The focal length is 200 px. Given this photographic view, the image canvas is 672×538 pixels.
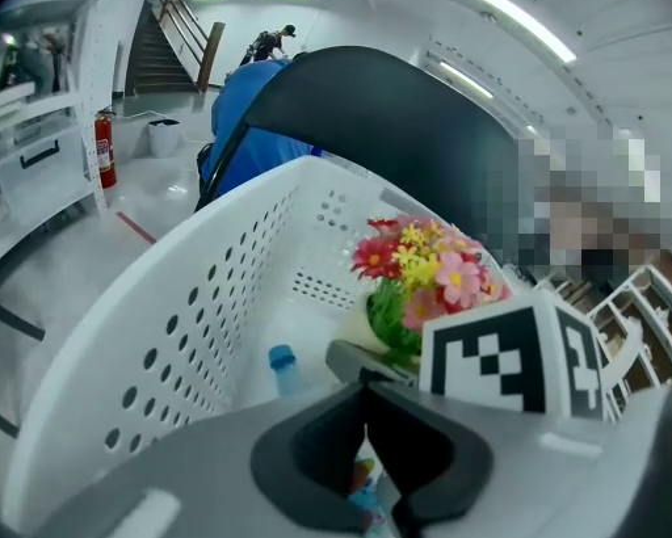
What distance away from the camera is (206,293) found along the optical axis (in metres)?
0.091

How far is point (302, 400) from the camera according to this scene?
7.4 centimetres

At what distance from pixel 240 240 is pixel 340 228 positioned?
137 millimetres

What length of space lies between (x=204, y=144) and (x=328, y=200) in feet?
6.743

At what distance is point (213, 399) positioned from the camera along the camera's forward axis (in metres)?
0.123

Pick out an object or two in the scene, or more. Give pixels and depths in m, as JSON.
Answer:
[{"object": "blue-capped bottle", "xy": [281, 358], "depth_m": 0.218}, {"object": "white perforated basket", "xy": [185, 303], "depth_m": 0.075}]

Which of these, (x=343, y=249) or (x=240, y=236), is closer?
(x=240, y=236)

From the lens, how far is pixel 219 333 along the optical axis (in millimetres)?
118

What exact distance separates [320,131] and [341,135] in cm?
2.8

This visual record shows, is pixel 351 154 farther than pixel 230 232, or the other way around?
pixel 351 154

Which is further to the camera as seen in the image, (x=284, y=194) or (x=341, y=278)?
(x=341, y=278)

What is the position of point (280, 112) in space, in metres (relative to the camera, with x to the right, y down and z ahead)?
(-0.079, -0.210, 0.229)

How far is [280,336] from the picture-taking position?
0.836 ft

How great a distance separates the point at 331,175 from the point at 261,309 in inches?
6.38

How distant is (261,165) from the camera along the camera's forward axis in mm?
571

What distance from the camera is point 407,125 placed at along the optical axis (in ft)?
0.720

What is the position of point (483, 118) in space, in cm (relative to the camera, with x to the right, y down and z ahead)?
(20.2, -22.3, 20.1)

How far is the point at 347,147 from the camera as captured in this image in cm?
23.8
